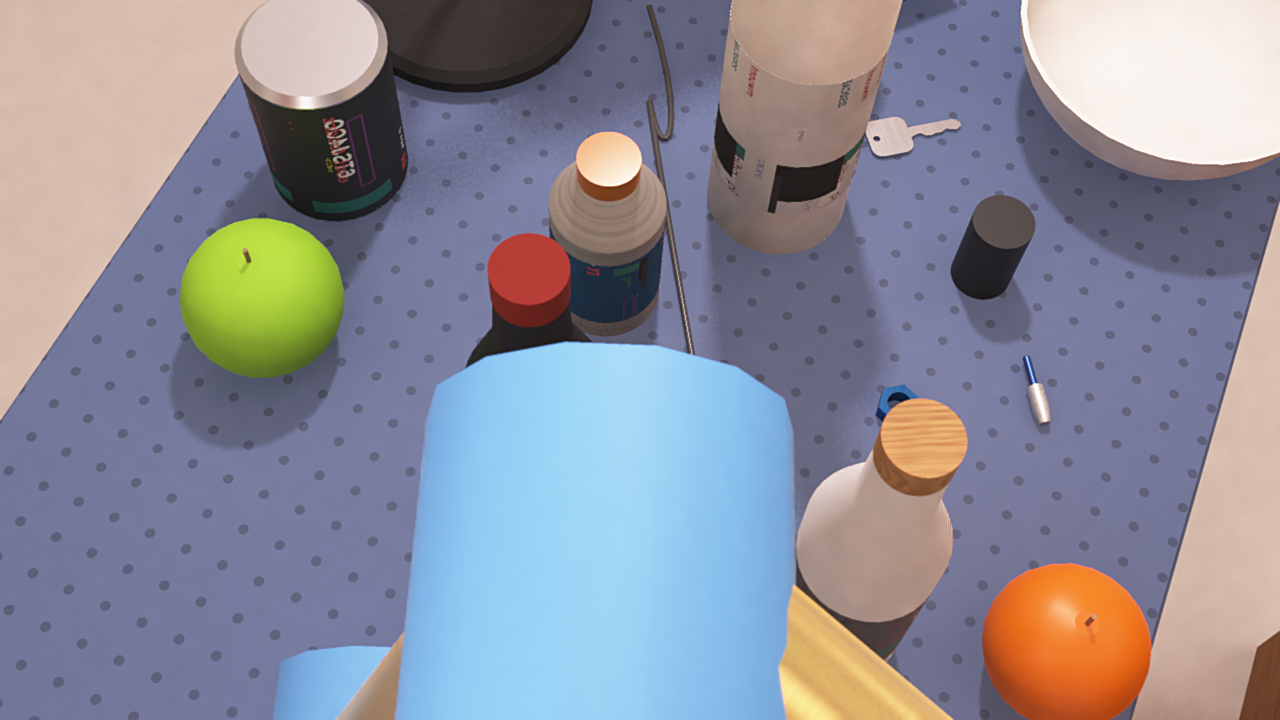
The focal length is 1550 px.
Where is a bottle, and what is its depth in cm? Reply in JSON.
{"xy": [884, 527], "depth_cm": 57.3}
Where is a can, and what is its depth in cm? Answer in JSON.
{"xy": [324, 105], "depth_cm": 74.1}
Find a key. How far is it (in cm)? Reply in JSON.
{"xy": [901, 135], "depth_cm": 87.0}
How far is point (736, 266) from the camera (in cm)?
83.2
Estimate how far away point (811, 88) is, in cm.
70.4
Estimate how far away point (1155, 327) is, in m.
0.824
